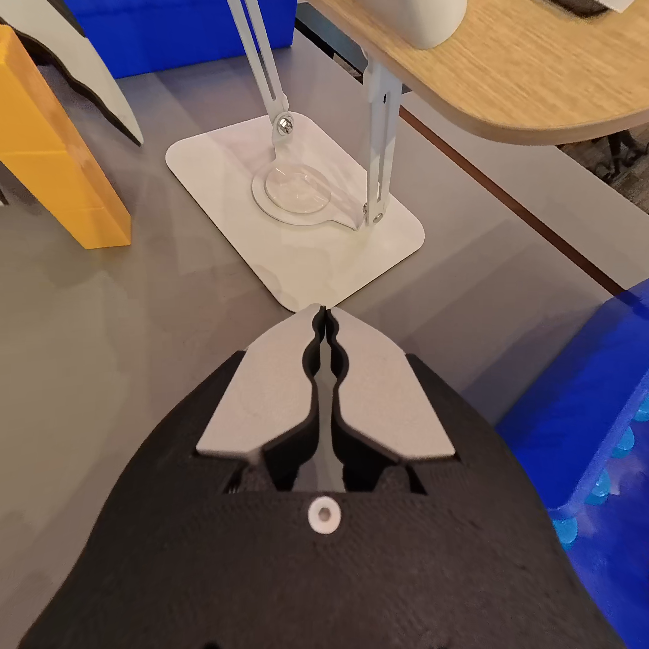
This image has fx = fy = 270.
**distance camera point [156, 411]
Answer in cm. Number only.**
17.2

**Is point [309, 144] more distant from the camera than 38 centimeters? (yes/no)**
No.

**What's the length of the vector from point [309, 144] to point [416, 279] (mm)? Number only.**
189

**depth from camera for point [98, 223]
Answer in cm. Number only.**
18.9

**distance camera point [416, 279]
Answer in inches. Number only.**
9.8

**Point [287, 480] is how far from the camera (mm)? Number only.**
168

